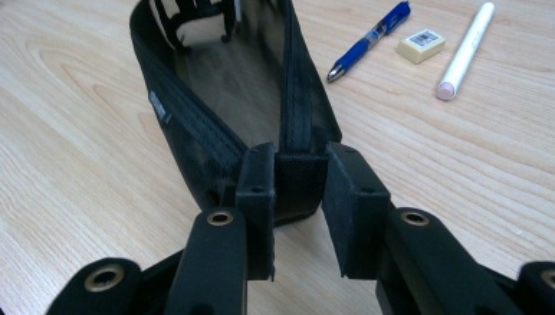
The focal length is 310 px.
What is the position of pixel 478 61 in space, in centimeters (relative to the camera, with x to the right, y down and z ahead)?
(16.6, -8.0, 26.2)

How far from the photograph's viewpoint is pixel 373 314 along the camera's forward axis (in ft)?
0.475

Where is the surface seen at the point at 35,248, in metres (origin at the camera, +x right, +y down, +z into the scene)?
(-0.133, 0.050, 0.167)

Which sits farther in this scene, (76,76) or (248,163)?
(76,76)

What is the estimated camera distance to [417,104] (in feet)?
0.758

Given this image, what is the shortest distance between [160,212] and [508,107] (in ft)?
0.816

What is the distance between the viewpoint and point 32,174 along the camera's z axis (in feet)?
0.648

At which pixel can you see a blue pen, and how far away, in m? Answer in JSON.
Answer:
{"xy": [371, 39], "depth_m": 0.269}

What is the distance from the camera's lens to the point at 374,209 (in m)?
0.076

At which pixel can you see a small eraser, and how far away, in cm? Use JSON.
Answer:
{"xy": [422, 43], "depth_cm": 25.7}

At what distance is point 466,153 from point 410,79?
77 millimetres

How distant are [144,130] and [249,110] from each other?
76 mm

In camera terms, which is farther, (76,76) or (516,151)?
(76,76)

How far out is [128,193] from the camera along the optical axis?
0.615 ft

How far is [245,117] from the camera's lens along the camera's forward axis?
22.4cm

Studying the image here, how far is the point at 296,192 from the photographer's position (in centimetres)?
10.4

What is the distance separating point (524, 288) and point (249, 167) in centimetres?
6.4

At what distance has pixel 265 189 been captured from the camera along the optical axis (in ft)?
0.252

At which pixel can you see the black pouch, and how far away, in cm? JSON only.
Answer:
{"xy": [237, 92], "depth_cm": 24.0}

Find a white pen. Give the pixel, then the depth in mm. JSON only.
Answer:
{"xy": [465, 49], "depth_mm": 254}

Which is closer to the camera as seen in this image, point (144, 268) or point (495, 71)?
point (144, 268)
